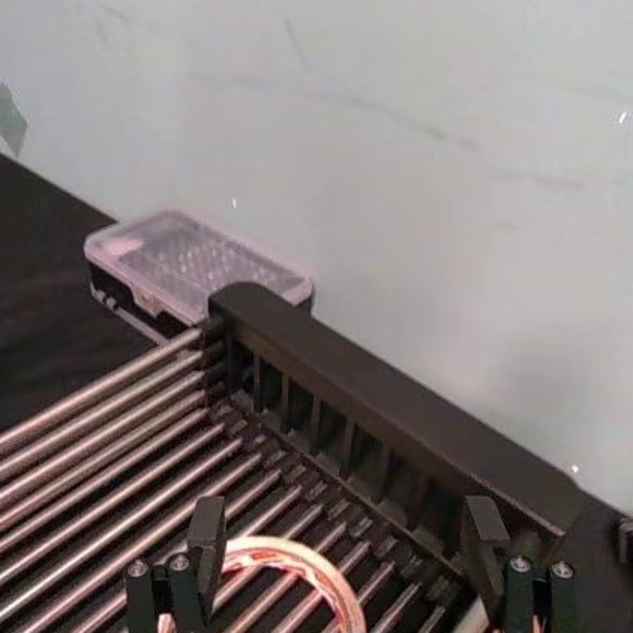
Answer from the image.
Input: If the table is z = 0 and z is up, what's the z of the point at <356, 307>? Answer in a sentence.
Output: The point at <356, 307> is 4.4 cm above the table.
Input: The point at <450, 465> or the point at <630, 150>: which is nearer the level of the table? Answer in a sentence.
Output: The one that's lower is the point at <450, 465>.
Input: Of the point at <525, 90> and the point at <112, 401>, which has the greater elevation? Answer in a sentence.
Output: The one that's higher is the point at <525, 90>.
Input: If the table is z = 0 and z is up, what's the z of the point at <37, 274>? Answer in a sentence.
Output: Relative to the table, the height of the point at <37, 274> is 0.0 cm.
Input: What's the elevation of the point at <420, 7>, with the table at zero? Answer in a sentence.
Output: The point at <420, 7> is 23.3 cm above the table.
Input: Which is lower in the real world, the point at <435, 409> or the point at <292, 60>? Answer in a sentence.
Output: The one that's lower is the point at <435, 409>.
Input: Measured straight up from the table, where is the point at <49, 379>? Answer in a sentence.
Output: Relative to the table, the height of the point at <49, 379> is 0.0 cm.
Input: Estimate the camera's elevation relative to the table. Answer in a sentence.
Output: The lens's height over the table is 28.1 cm.
